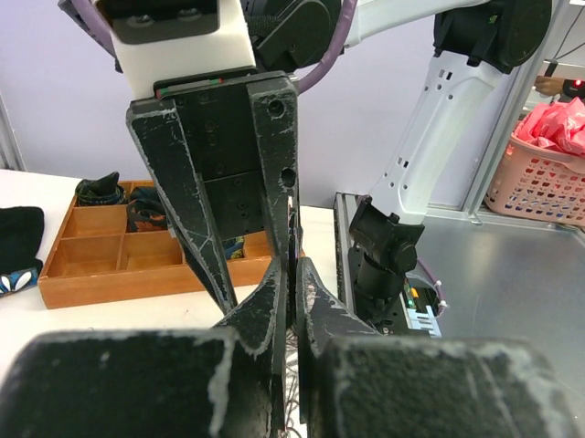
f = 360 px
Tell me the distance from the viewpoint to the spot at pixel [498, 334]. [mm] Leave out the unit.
495
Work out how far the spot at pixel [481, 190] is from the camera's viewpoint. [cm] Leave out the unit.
76
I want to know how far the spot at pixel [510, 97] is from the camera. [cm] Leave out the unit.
66
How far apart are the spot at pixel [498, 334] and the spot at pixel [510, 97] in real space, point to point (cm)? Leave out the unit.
44
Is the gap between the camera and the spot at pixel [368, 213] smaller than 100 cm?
yes
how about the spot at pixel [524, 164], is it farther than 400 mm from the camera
yes
